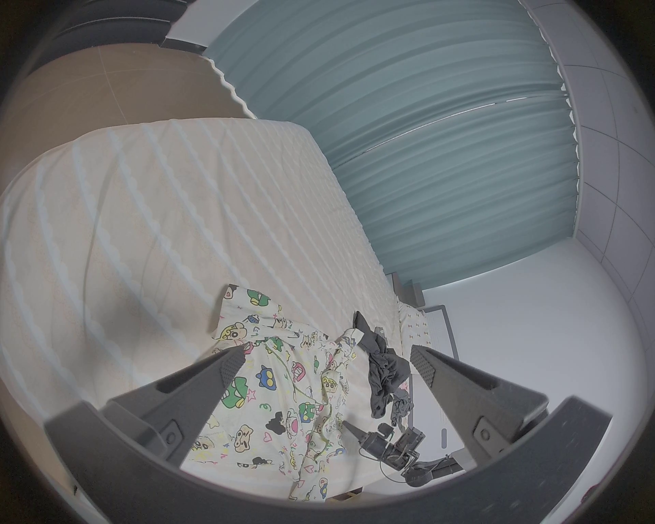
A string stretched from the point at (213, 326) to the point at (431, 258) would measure 6.4 ft.
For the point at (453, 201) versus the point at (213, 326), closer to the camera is the point at (213, 326).
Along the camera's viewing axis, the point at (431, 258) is 5.5 ft out.
